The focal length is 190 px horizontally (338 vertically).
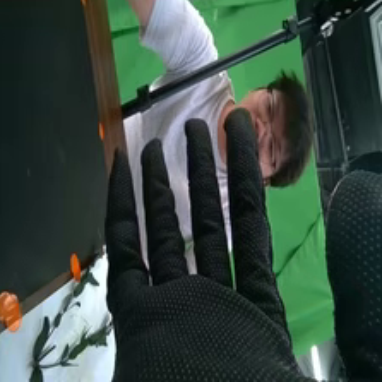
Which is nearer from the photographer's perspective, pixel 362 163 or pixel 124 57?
pixel 124 57

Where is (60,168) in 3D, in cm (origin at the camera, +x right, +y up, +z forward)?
(-16.1, 1.6, 23.8)

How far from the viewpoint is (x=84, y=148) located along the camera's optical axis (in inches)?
11.68

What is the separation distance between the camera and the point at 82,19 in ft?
1.135

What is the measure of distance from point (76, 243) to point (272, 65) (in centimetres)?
164.2

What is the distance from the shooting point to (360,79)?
258.8 cm

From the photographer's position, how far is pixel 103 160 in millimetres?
354

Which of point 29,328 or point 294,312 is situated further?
point 294,312

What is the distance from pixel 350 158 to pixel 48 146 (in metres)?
3.329

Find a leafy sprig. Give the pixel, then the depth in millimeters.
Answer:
(84,343), 240 millimeters

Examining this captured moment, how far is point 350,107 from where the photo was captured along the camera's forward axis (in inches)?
108.23

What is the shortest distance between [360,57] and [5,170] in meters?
3.567

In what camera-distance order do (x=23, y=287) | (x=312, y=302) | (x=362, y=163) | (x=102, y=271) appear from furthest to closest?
(x=362, y=163) > (x=312, y=302) > (x=102, y=271) > (x=23, y=287)

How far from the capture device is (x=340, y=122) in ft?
9.234

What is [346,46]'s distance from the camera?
9.003 ft

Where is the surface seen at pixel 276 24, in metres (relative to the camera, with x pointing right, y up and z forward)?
(0.689, 0.753, 1.539)

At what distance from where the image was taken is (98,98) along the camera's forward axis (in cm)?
36.7

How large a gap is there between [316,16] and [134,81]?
1.211 meters
